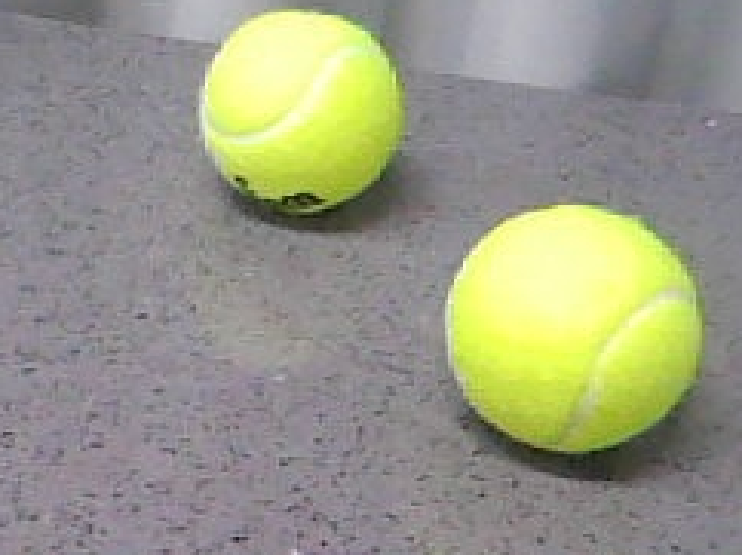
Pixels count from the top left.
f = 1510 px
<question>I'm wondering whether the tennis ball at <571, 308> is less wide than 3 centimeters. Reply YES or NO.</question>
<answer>NO</answer>
